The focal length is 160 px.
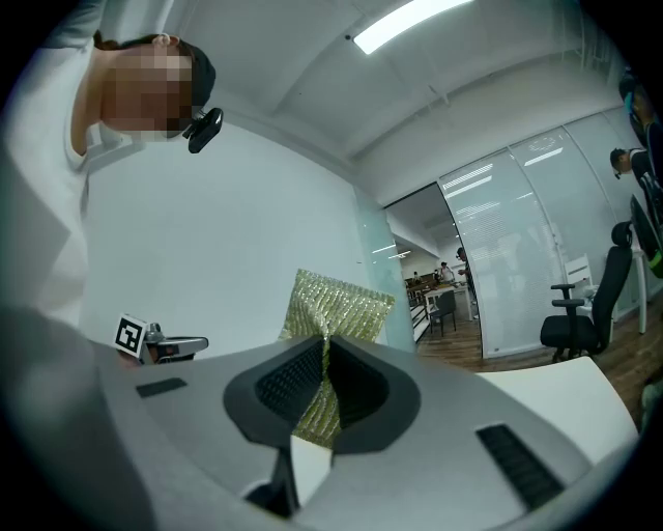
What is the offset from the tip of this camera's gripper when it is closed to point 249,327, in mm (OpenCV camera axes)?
(-415, 298, 627)

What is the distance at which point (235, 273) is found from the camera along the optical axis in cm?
77.0

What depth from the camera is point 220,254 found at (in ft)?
2.413

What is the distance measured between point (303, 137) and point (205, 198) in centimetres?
178.5

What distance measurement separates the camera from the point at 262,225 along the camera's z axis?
0.965 meters

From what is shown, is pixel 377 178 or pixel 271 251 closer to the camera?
pixel 271 251

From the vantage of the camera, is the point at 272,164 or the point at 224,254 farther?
the point at 272,164

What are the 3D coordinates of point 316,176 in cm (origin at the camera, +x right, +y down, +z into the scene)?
(-13.6, -88.8, 153.9)

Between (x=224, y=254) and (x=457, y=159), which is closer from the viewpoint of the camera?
(x=224, y=254)

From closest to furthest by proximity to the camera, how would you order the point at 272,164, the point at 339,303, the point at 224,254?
1. the point at 339,303
2. the point at 224,254
3. the point at 272,164

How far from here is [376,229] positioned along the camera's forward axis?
2.017m

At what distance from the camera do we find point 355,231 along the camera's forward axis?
1.723 meters

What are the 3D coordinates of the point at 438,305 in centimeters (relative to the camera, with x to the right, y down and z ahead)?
(197.7, 81.3, 243.0)

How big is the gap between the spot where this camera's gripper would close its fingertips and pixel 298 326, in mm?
24

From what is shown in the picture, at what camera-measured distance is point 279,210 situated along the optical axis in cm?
109.3

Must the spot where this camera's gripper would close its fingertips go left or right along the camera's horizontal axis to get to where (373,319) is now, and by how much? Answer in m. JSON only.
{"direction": "right", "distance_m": 0.040}

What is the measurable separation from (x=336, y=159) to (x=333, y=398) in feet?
9.416

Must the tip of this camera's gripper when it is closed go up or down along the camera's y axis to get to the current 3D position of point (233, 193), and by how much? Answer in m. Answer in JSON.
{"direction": "up", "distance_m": 0.485}

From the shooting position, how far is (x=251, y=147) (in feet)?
3.444

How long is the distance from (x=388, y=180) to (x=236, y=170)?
228.9cm

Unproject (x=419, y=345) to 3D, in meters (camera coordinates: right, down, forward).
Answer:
(1.593, 1.517, 2.349)

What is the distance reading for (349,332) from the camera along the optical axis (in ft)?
0.364

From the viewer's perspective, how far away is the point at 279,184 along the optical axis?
3.798 feet

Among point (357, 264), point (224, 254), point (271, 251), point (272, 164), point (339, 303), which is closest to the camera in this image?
point (339, 303)

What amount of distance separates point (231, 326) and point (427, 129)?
11.078 ft

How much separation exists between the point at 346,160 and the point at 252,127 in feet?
5.515

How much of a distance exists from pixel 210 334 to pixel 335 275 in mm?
956
